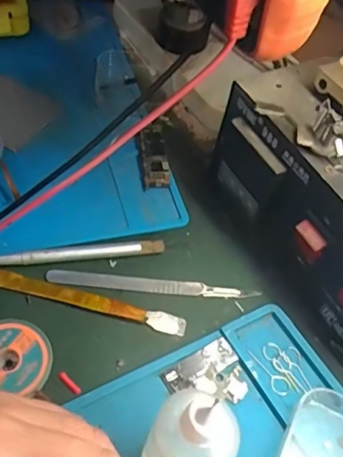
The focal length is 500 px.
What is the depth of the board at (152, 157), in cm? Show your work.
Opposite edges: (147, 128), (158, 188)
Actual size ≈ 4.5 cm
Size in the image = √((158 − 147)² + (188 − 128)²) = 61 px
Depth = focal length × actual size ÷ size in the image = 500 × 4.5 ÷ 61 = 36.9 cm
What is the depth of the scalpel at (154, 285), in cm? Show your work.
Opposite edges: (45, 275), (260, 295)
Actual size ≈ 13.3 cm
Size in the image = √((260 − 45)² + (295 − 275)²) = 216 px
Depth = focal length × actual size ÷ size in the image = 500 × 13.3 ÷ 216 = 30.8 cm
